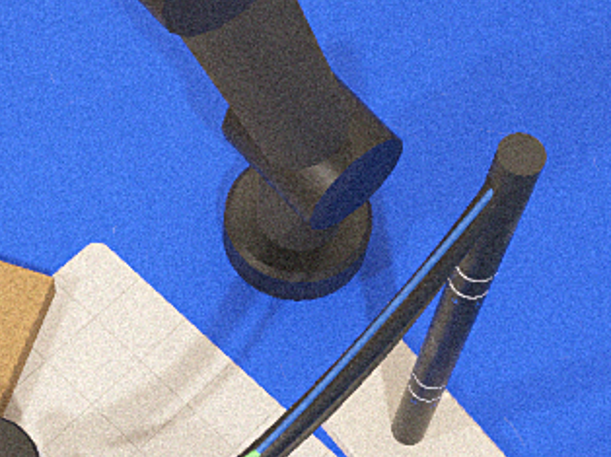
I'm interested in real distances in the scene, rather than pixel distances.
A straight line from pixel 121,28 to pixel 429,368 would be 14.8 inches long.
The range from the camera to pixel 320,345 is 37.9 inches.
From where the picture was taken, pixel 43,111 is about 40.3 inches away.
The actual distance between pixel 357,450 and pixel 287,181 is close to 6.8 inches.
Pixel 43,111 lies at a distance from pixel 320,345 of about 9.7 inches.
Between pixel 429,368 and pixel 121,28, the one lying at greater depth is pixel 121,28.
